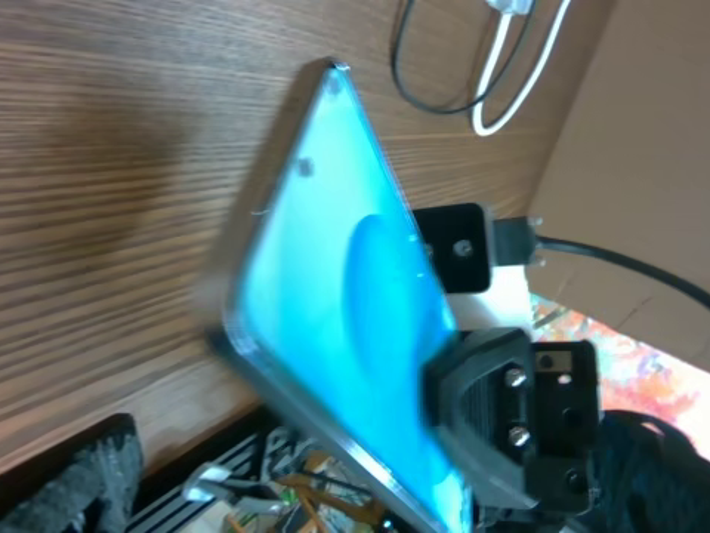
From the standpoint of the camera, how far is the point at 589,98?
0.73 meters

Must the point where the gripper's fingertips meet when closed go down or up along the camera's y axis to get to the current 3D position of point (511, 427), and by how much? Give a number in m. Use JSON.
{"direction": "down", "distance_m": 0.025}

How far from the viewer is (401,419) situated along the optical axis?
0.383 feet

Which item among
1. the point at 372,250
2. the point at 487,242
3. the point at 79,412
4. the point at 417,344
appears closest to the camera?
the point at 372,250

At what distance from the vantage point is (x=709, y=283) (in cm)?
70.0

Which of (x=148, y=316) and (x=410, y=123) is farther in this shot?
(x=410, y=123)

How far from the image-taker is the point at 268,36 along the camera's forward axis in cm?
24.0

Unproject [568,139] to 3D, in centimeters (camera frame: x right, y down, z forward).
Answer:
(34.6, -20.4, 76.2)

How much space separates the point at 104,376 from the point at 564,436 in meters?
0.23

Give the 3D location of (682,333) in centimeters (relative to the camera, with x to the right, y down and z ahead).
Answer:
(52.1, 10.7, 73.9)

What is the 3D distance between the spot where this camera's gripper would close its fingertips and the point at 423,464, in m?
0.04

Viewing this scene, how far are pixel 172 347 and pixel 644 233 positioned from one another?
0.72 m

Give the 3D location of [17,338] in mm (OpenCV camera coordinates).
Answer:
(-146, 31, 211)

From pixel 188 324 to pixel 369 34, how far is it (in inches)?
8.24

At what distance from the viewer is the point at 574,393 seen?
0.19 metres

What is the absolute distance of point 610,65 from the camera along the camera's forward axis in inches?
27.61

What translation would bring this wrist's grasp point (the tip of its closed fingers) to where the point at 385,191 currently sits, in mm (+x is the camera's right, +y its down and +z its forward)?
(5, -52, 24)

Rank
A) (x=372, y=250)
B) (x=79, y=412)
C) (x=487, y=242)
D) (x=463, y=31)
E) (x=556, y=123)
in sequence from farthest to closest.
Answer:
1. (x=556, y=123)
2. (x=463, y=31)
3. (x=79, y=412)
4. (x=487, y=242)
5. (x=372, y=250)

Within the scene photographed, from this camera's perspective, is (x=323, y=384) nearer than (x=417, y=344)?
Yes

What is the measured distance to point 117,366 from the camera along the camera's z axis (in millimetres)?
262

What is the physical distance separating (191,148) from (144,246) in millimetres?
54

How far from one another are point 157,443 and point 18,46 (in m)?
0.25

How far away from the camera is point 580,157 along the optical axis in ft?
2.49

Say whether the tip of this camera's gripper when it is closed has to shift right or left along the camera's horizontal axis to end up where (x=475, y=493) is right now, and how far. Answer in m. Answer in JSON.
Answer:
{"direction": "right", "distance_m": 0.040}

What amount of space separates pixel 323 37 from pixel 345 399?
23.5cm

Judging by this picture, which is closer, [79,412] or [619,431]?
[619,431]

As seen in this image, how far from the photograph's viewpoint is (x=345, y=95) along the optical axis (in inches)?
3.97
